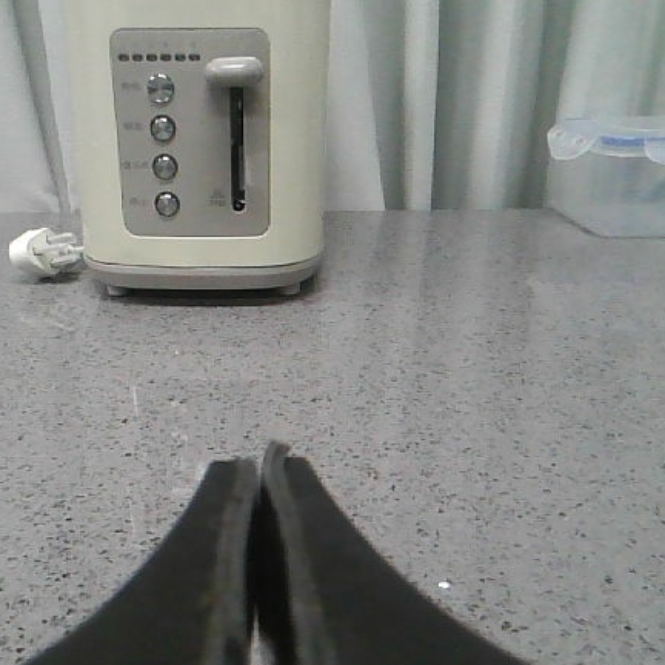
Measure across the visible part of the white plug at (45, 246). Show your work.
True size ≈ 3.1 cm
Endpoints: (45, 228), (45, 276)
Size in the image = 276 - 228 = 48 px
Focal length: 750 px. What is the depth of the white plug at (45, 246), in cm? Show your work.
Depth = focal length * true size / size in the image = 750 * 3.1 / 48 = 48.4 cm
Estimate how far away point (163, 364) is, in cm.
37.9
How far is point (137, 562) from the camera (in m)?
0.240
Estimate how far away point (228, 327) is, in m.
0.423
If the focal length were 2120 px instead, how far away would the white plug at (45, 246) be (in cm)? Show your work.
Depth = focal length * true size / size in the image = 2120 * 3.1 / 48 = 136.9 cm
